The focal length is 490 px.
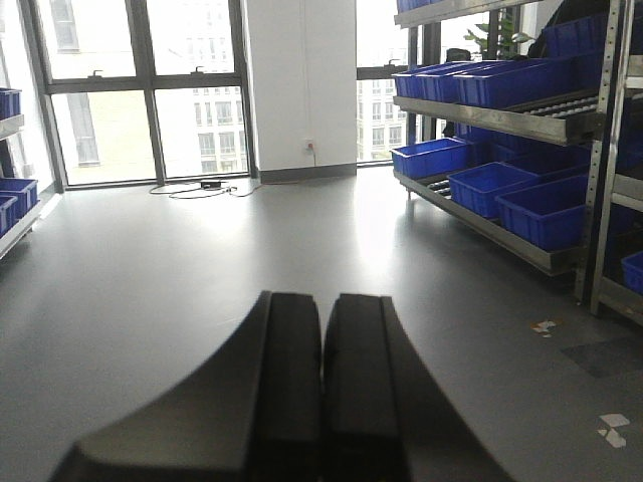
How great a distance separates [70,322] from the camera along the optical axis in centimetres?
199.2

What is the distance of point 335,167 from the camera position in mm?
4319

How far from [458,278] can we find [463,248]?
398 millimetres

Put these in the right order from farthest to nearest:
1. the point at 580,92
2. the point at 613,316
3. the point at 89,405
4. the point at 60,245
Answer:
the point at 60,245, the point at 580,92, the point at 613,316, the point at 89,405

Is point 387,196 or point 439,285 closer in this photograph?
point 439,285

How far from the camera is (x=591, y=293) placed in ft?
6.60

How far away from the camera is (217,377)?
0.271 ft

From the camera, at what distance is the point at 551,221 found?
208.6 centimetres

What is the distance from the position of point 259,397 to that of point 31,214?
313.6 centimetres

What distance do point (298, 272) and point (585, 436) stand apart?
1.37 metres

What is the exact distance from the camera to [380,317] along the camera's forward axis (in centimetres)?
10.4

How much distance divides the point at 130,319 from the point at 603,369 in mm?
1701

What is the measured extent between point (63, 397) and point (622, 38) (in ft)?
7.04

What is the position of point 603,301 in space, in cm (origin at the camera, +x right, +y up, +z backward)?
(114.3, -32.3, -196.1)

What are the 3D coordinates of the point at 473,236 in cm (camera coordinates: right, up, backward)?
(90.7, -9.6, -278.0)

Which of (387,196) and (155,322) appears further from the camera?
(387,196)

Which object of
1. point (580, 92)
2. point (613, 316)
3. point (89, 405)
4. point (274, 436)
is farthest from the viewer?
point (580, 92)

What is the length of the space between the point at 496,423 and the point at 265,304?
4.776 ft

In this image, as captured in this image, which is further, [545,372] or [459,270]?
[459,270]

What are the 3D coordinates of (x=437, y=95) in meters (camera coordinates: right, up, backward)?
(0.721, 0.704, -2.844)

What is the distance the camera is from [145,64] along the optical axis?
4020 mm

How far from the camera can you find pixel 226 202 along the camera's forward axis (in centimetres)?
367.9

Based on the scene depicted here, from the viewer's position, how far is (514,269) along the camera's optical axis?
2340 mm
